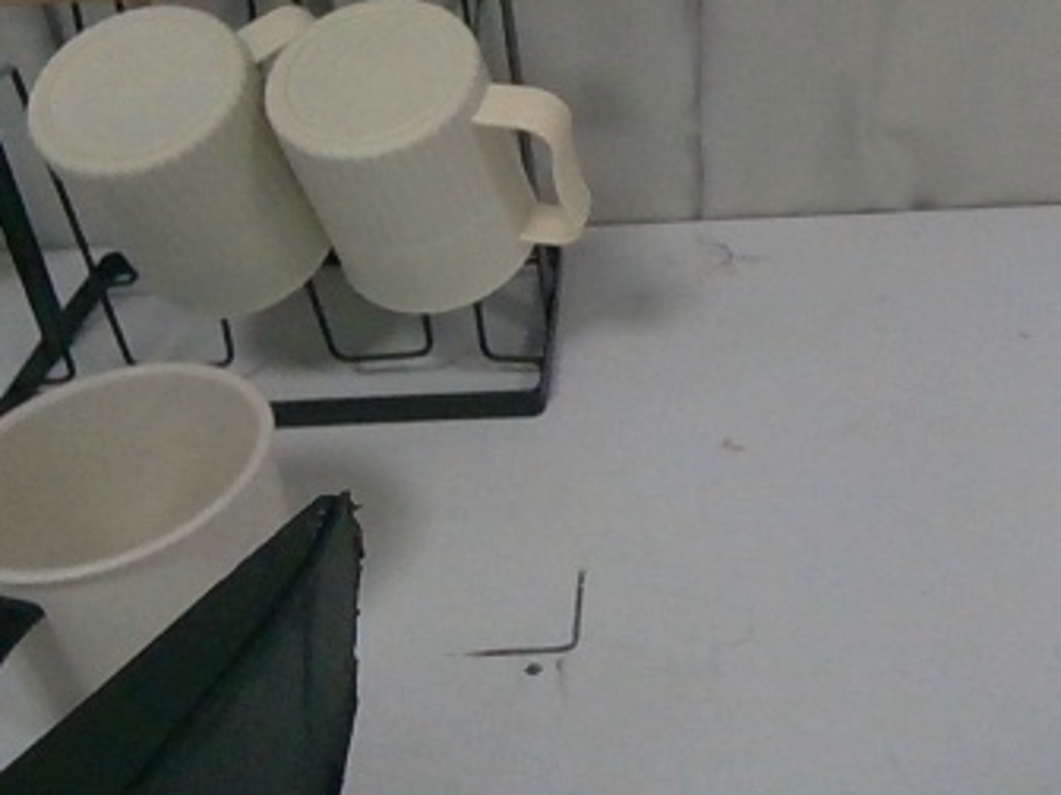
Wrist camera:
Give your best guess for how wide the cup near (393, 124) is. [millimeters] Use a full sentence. The span of the cup near (393, 124) from edge to edge is 84 mm.
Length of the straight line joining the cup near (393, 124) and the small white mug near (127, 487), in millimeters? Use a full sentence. The 3D distance between the cup near (393, 124) and the small white mug near (127, 487) comes to 149 mm.
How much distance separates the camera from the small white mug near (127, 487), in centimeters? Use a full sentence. In this image, the depth of the small white mug near (127, 487) is roughly 41.4 cm.
